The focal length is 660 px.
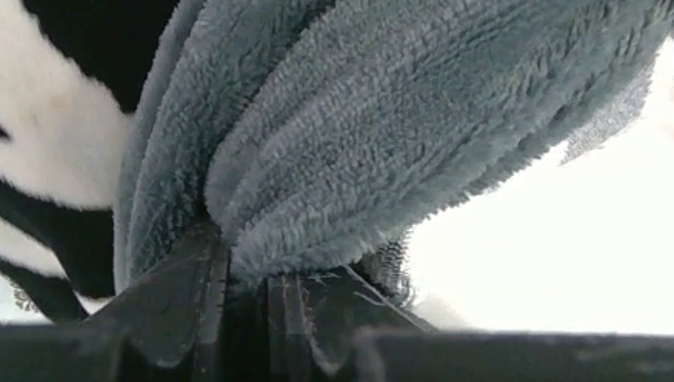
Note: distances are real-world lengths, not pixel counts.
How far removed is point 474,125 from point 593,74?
0.022 metres

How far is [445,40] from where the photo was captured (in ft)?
0.342

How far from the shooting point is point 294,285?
0.094 m

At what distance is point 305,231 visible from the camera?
10.1 centimetres

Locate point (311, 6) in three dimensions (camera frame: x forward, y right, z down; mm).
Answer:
(110, -5, -31)

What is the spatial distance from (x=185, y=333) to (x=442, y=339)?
45 mm

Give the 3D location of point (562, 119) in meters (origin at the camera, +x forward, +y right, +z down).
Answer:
(0.110, 0.036, -0.012)

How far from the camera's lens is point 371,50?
0.105 metres

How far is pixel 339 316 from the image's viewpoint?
0.084 m

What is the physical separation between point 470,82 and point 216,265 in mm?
48

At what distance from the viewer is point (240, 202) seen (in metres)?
0.108

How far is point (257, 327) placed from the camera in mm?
95

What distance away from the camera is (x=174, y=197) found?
116mm

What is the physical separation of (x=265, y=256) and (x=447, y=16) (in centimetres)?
4.7

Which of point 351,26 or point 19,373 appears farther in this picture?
point 351,26

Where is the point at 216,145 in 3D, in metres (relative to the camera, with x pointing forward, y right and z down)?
(0.114, -0.021, -0.008)

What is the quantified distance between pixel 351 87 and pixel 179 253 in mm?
38

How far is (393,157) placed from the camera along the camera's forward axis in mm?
103
